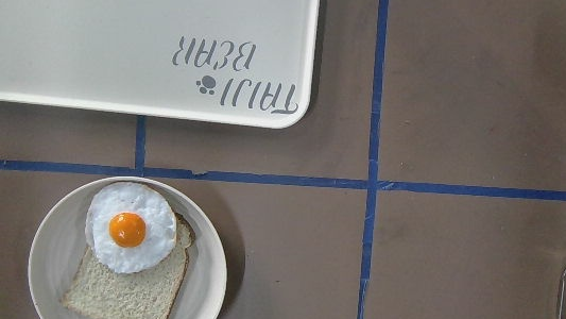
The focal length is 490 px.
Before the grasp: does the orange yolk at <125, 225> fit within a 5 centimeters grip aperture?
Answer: Yes
